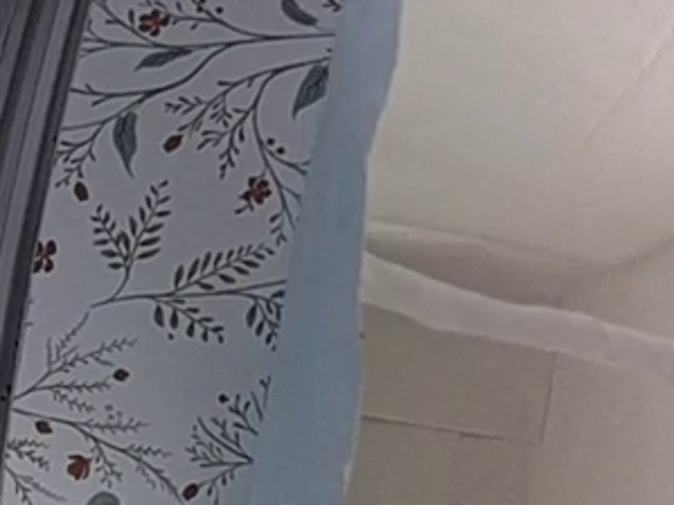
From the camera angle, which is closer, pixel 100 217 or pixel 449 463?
pixel 449 463

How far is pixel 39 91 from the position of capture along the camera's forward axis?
380 mm

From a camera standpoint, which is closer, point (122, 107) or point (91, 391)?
point (91, 391)

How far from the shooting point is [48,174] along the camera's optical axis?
14.25 inches

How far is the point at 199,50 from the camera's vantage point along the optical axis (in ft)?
1.238

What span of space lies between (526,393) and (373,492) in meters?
0.079

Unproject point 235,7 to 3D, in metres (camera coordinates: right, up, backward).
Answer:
(-0.052, 0.127, -0.384)

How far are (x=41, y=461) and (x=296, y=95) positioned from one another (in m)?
0.215

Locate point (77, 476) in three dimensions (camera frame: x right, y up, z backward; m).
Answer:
(-0.117, -0.104, -0.328)

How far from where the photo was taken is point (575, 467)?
11.47 inches

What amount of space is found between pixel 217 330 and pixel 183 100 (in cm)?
11.5

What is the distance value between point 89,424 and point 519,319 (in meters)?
0.197

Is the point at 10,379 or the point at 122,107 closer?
the point at 10,379

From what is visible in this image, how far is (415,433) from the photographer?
333 mm

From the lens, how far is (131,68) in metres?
0.373

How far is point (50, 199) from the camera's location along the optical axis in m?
0.356

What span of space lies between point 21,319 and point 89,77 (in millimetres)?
126

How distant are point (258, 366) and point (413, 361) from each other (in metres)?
0.070

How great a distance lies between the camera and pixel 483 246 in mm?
290

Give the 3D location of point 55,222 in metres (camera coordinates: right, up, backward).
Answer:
(-0.136, 0.014, -0.354)

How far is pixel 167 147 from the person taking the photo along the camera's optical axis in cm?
36.5
